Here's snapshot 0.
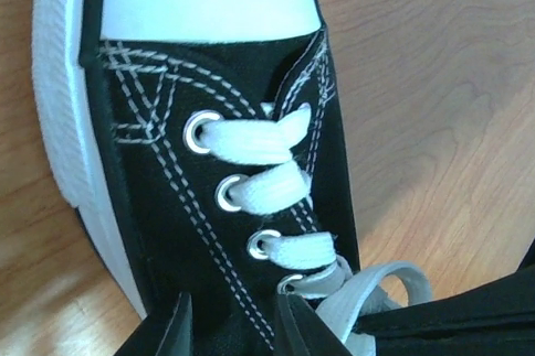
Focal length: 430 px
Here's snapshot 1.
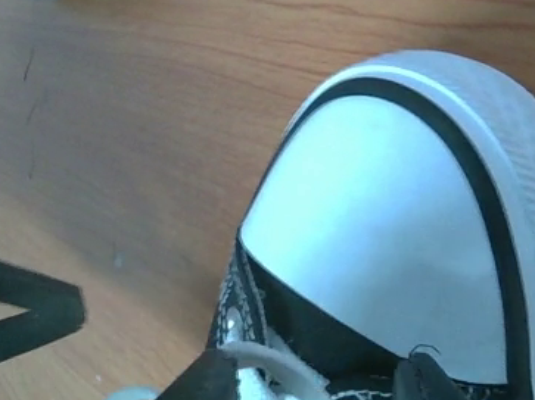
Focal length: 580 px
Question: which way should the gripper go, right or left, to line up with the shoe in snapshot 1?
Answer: Right

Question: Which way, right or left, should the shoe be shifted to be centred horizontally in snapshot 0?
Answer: Right

